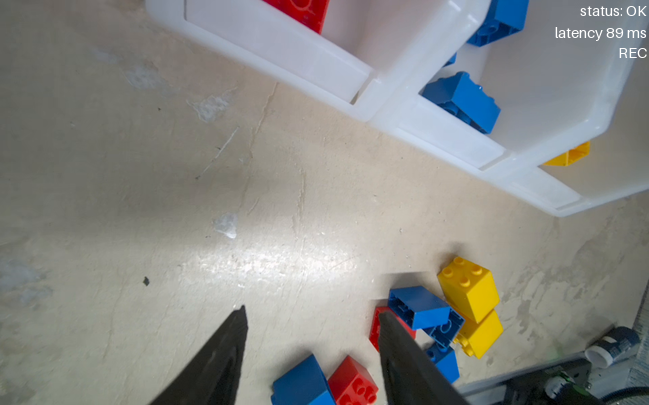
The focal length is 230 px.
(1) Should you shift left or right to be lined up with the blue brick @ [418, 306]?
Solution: Right
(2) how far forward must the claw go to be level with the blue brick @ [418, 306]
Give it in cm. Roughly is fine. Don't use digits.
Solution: Seven centimetres
